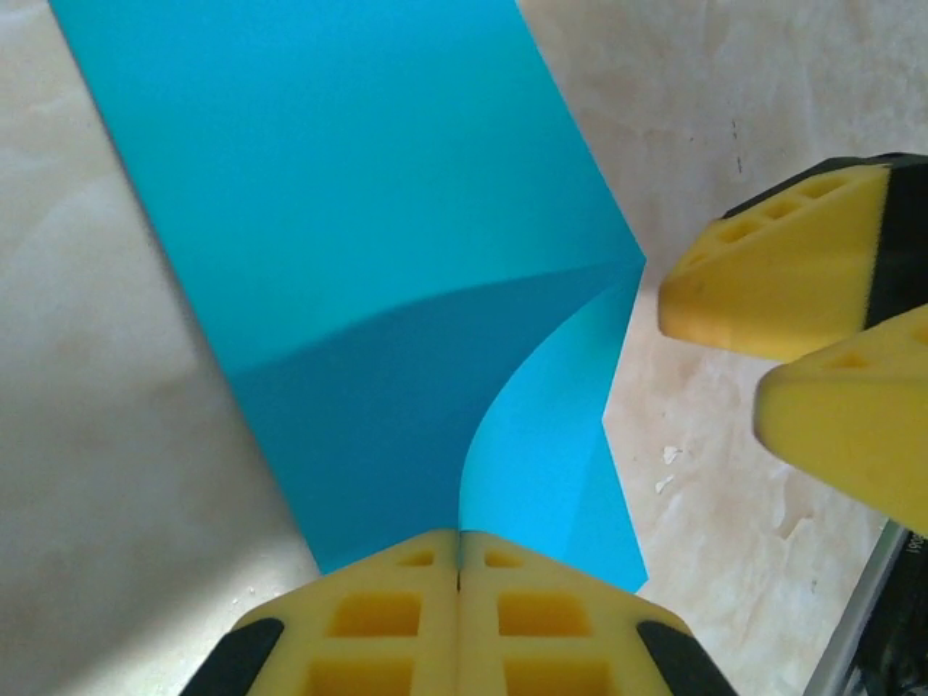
Tell me how far the end effector's fingertips are from the blue paper sheet seen at (400, 247). [millimeters] Use a full sentence.
Answer:
The straight-line distance between the gripper tips and the blue paper sheet seen at (400, 247) is 69mm.
